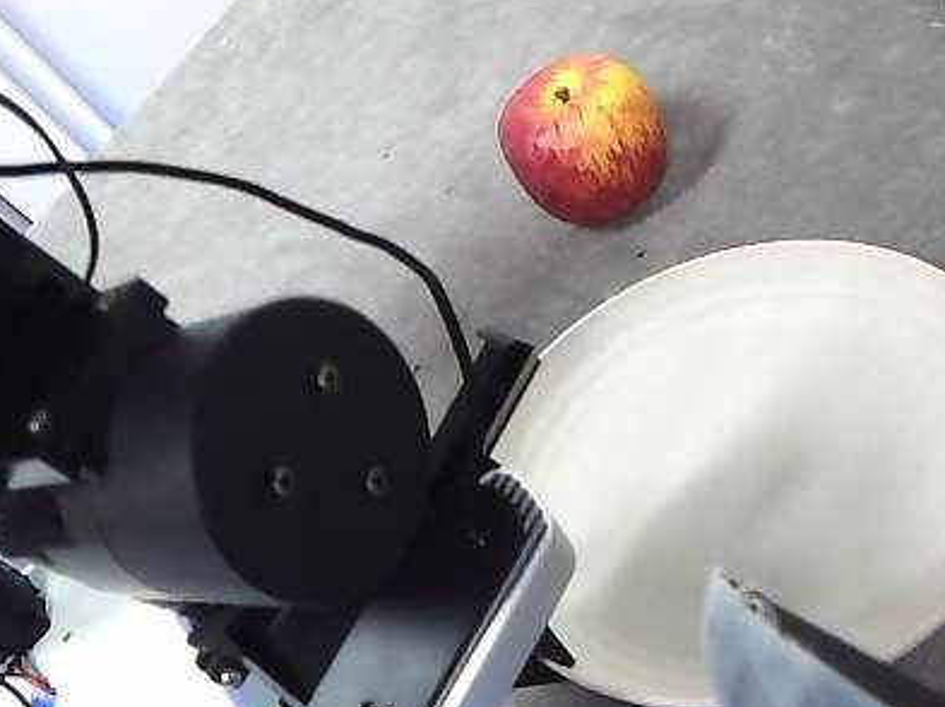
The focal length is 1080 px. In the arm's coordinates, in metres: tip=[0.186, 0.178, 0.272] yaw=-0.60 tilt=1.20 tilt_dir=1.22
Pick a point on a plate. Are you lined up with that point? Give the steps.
Plate: pixel (797, 453)
Spot straight below the gripper: below the picture
Offset right in the picture ≈ 0.040 m
Offset up in the picture ≈ 0.185 m
Picture right, in the arm's axes = (cos(yaw), sin(yaw)) = (cos(-0.60), sin(-0.60)) = (0.825, -0.565)
Picture up, in the arm's axes = (-sin(yaw), cos(yaw)) = (0.565, 0.825)
Move = offset right * picture right + offset up * picture up = 0.040 * (0.825, -0.565) + 0.185 * (0.565, 0.825) = (0.138, 0.130) m
Goal = tip + move = (0.186, 0.178) + (0.138, 0.130) = (0.324, 0.308) m
Distance to move = sqrt(0.138^2 + 0.130^2) = 0.190 m
Lined up (within 0.02 m)? 0.190 >= 0.02, so no
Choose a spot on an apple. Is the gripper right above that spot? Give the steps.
Apple: pixel (580, 138)
Spot straight below the gripper: below the picture
Offset right in the picture ≈ 0.002 m
Offset up in the picture ≈ 0.337 m
Picture right, in the arm's axes = (cos(yaw), sin(yaw)) = (cos(-0.60), sin(-0.60)) = (0.825, -0.565)
Picture up, in the arm's axes = (-sin(yaw), cos(yaw)) = (0.565, 0.825)
Move = offset right * picture right + offset up * picture up = 0.002 * (0.825, -0.565) + 0.337 * (0.565, 0.825) = (0.192, 0.277) m
Goal = tip + move = (0.186, 0.178) + (0.192, 0.277) = (0.378, 0.455) m
Distance to move = sqrt(0.192^2 + 0.277^2) = 0.337 m
Lined up (within 0.02 m)? 0.337 >= 0.02, so no
